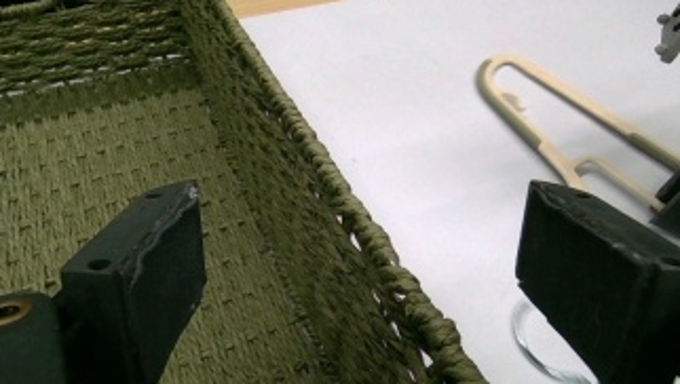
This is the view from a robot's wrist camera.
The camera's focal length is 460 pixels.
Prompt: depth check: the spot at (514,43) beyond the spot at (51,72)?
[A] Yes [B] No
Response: A

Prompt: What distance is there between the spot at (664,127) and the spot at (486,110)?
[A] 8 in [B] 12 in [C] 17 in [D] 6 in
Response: D

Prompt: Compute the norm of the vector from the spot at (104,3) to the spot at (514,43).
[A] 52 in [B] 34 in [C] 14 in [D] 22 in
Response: C

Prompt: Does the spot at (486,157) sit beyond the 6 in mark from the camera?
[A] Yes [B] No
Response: A

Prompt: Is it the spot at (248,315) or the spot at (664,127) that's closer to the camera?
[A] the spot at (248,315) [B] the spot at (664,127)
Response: A

